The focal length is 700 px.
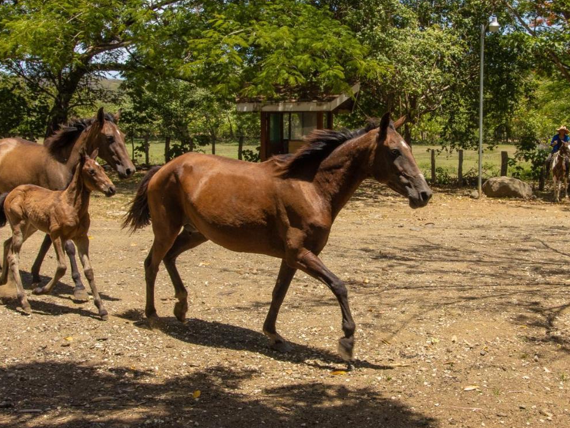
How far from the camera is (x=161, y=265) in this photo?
988cm

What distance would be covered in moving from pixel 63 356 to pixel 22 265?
4.10 meters

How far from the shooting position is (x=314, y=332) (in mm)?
7054

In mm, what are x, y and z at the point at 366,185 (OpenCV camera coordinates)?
(2647, -928, 22755)

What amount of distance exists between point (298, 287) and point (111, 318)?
2.37 m

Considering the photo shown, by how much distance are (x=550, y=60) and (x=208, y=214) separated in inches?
667

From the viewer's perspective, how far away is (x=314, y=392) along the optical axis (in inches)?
217

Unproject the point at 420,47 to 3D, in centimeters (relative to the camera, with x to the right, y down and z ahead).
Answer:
(385, -475, 2010)

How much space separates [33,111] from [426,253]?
17935mm

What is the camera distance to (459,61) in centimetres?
2196

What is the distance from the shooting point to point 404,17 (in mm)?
20607

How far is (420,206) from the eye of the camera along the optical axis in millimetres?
5923

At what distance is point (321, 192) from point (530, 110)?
27.7 metres

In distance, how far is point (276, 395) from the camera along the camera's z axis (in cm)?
544

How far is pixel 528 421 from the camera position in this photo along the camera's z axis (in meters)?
4.96

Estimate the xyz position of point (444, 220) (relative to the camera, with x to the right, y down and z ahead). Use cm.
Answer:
(350, 15, 1552)

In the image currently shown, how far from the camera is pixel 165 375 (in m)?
5.84

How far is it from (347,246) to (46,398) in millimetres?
6990

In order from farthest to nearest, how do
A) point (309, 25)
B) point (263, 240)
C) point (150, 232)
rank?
point (309, 25) > point (150, 232) > point (263, 240)

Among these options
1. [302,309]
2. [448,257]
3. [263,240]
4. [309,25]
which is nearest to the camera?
[263,240]

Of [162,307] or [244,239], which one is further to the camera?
[162,307]

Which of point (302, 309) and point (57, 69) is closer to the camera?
point (302, 309)

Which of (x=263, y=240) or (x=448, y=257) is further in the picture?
(x=448, y=257)
